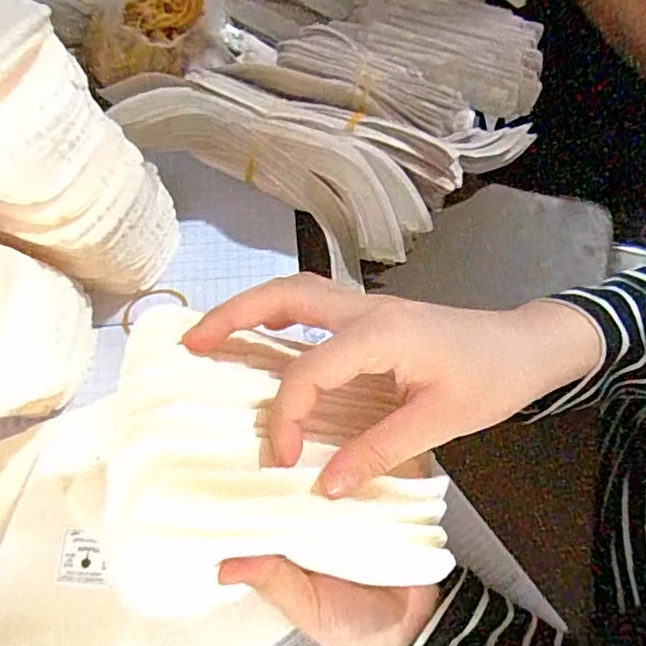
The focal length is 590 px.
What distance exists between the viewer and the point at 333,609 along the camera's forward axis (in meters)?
0.28

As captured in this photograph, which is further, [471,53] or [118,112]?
[471,53]

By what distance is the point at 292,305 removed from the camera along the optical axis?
0.846ft

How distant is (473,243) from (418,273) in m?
0.05

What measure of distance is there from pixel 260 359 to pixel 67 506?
153 mm

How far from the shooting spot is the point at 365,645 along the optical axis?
284 mm

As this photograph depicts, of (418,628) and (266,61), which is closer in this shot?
(418,628)

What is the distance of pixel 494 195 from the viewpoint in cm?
47.3

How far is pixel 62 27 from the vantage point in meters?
0.49

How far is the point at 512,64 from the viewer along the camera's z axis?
0.49 m

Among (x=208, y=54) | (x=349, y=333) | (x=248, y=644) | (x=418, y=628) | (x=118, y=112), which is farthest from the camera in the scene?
(x=208, y=54)

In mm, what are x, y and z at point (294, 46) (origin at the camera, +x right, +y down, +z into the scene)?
(-22, -215, 459)

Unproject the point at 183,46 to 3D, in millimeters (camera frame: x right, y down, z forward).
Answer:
(-108, -213, 455)

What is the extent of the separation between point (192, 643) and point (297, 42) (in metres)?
0.42

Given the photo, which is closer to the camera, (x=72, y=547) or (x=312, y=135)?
(x=72, y=547)

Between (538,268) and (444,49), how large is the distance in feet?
0.67

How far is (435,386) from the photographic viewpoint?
246 millimetres

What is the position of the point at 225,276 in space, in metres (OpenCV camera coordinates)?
(-0.071, -0.034, 0.425)

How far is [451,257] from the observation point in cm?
45.8

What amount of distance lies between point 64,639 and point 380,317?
9.64 inches

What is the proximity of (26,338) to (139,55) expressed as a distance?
0.825 ft

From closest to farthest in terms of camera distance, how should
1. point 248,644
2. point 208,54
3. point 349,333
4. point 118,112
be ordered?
point 349,333 < point 248,644 < point 118,112 < point 208,54

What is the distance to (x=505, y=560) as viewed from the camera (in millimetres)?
353
